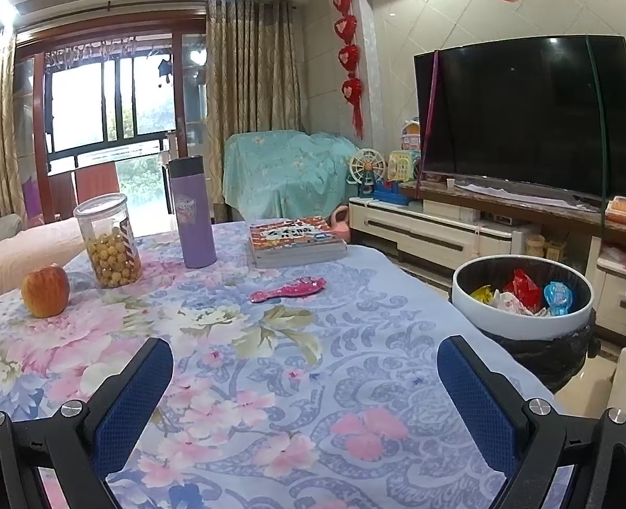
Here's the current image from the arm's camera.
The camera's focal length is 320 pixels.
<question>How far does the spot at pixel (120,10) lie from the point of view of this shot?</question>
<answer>1.84 m</answer>
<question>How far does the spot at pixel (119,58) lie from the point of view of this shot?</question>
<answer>2.88 m</answer>
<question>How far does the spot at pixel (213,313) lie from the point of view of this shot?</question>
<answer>0.39 m</answer>
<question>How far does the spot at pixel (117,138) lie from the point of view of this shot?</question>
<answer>3.30 m</answer>
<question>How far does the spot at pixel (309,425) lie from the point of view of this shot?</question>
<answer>0.21 m</answer>
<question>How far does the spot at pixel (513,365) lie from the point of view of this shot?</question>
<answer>0.25 m</answer>
